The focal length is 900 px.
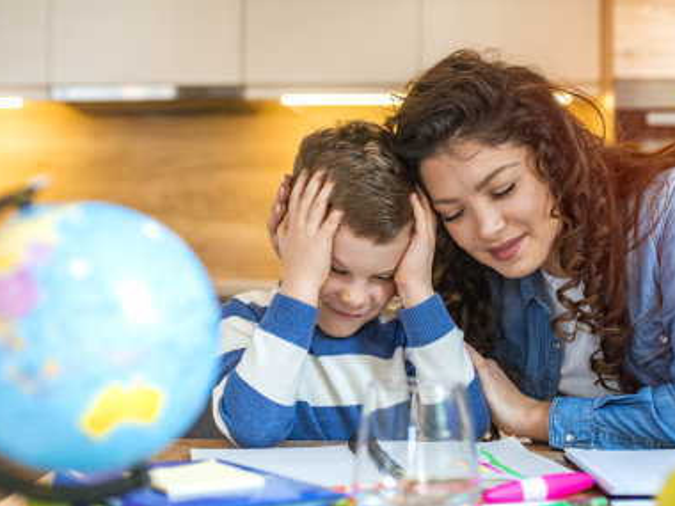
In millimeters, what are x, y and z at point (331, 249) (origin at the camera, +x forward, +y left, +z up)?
(1323, 9, 5)

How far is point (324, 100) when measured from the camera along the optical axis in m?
3.16

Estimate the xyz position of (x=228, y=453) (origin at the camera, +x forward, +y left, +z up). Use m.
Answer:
(1.03, 0.13, -0.23)

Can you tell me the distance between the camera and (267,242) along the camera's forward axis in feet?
11.3

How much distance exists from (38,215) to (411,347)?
85 cm

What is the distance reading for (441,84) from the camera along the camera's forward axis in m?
1.41

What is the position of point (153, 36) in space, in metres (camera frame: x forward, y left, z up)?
(3.16, 0.63, 0.75)

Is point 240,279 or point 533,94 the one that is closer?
point 533,94

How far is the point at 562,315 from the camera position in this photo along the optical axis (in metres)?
1.43

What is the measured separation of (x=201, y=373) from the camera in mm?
581

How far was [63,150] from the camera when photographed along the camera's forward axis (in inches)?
140

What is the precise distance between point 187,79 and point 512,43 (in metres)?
1.12

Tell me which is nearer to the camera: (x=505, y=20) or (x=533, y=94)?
(x=533, y=94)

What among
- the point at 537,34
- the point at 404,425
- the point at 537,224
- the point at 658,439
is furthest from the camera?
the point at 537,34

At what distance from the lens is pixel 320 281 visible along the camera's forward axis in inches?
51.0

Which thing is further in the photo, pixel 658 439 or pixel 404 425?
pixel 658 439

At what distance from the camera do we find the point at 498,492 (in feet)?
2.61

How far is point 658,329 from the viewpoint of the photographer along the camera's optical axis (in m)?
1.35

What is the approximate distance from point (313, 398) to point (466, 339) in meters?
0.32

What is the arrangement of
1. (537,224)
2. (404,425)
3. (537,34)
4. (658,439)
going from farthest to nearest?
(537,34) → (537,224) → (658,439) → (404,425)

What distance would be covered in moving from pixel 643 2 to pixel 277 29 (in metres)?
1.20

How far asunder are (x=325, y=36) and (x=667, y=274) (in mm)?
2004

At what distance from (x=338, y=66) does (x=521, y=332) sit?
5.64 feet
